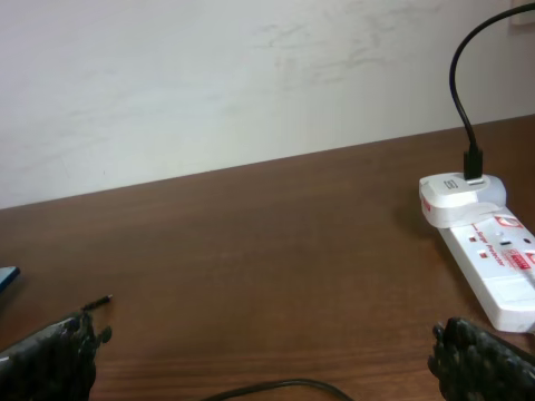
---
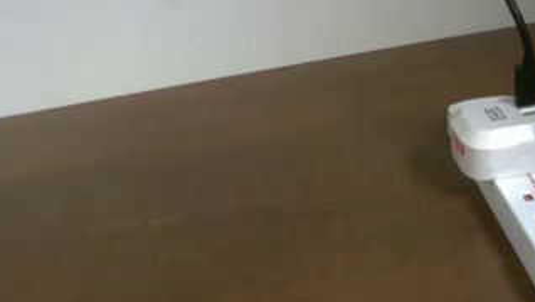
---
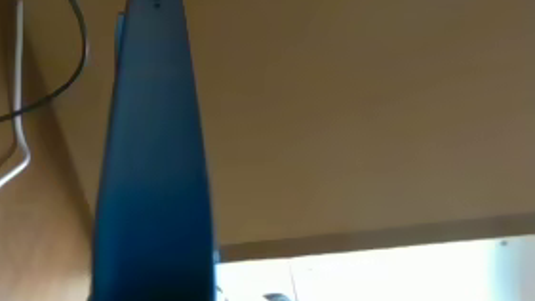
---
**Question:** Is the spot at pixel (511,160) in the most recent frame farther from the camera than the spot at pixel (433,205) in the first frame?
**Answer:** yes

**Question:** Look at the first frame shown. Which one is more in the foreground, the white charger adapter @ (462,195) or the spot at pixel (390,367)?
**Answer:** the spot at pixel (390,367)

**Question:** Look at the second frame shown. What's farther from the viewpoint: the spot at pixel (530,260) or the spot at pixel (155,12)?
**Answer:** the spot at pixel (155,12)

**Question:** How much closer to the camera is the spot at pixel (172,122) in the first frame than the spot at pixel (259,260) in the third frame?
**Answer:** 425 mm

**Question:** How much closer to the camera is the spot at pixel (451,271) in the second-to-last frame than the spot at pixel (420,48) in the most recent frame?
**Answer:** 533 mm

